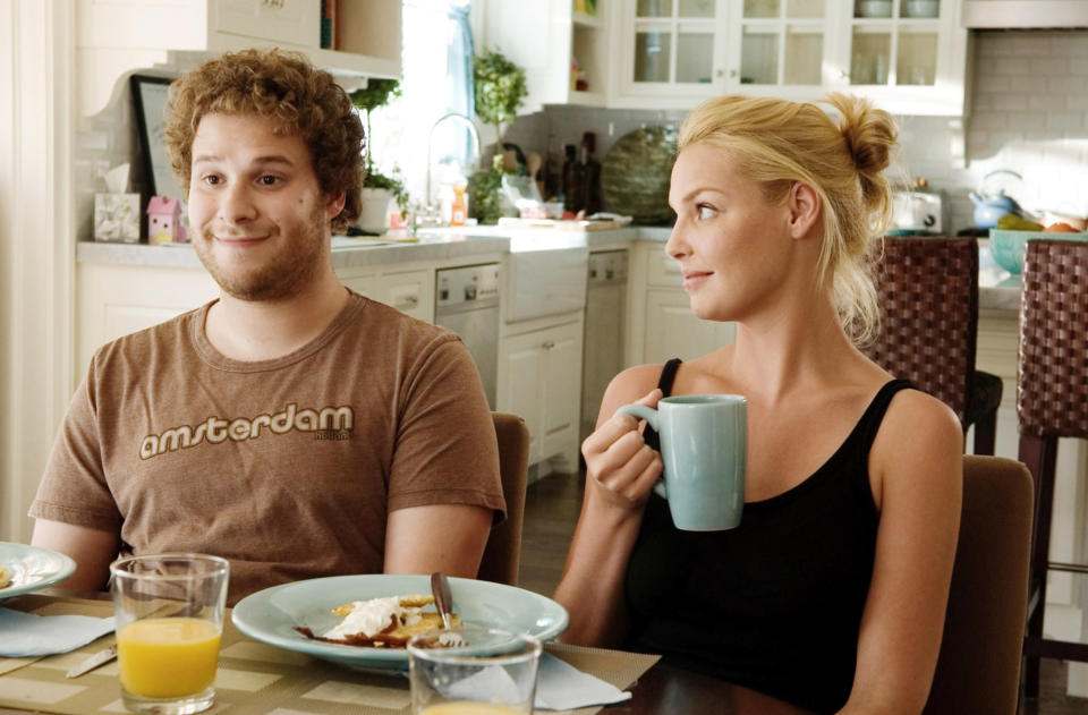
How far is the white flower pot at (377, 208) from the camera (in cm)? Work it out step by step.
Edges: (379, 188), (371, 234)
Actual span across the line of sight ≈ 14.7 cm
Span in the image = sqrt((379 - 371)^2 + (234 - 188)^2) = 47 px
Focal length ≈ 1390 px
Distance = focal length * actual span / span in the image = 1390 * 14.7 / 47 = 434.7 cm
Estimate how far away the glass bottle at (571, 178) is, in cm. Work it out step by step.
Edges: (571, 143), (569, 212)
Actual span across the line of sight ≈ 32.4 cm
Span in the image = sqrt((571 - 569)^2 + (212 - 143)^2) = 69 px
Distance = focal length * actual span / span in the image = 1390 * 32.4 / 69 = 652.7 cm
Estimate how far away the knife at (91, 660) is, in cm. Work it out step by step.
Edges: (66, 675), (116, 651)
Actual span across the line of sight ≈ 4.5 cm
Span in the image = sqrt((116 - 66)^2 + (675 - 651)^2) = 55 px
Distance = focal length * actual span / span in the image = 1390 * 4.5 / 55 = 113.7 cm
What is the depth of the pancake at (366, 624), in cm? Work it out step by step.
Edges: (294, 629), (457, 615)
Actual span across the line of sight ≈ 13.3 cm
Span in the image = sqrt((457 - 294)^2 + (629 - 615)^2) = 164 px
Distance = focal length * actual span / span in the image = 1390 * 13.3 / 164 = 112.7 cm
